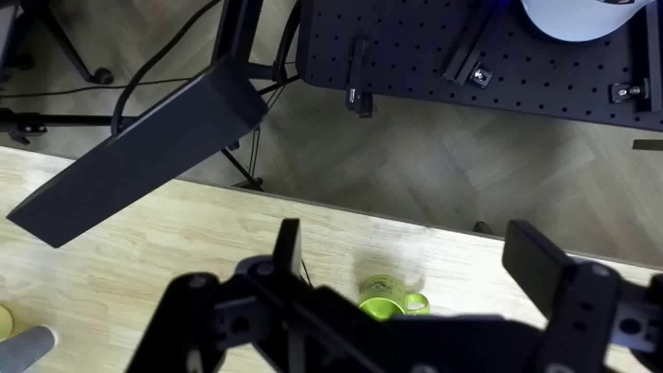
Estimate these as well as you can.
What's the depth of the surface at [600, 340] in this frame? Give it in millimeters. 80mm.
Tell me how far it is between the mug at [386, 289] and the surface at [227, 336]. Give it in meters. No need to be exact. 0.54m.
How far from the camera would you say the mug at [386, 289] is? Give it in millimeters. 625mm.
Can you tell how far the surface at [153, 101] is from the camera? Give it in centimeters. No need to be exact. 150cm.
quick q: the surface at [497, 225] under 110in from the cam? Yes.
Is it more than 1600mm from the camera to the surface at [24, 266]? No.
